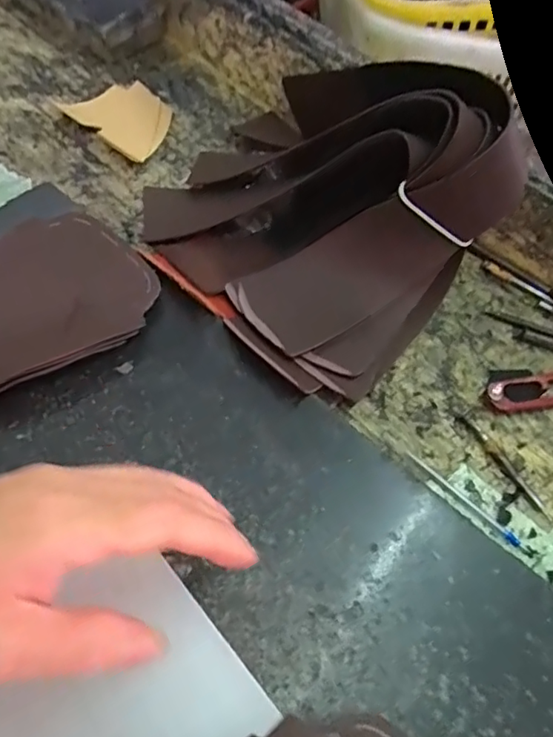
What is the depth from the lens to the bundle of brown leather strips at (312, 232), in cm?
37.4
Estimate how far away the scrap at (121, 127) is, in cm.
48.1
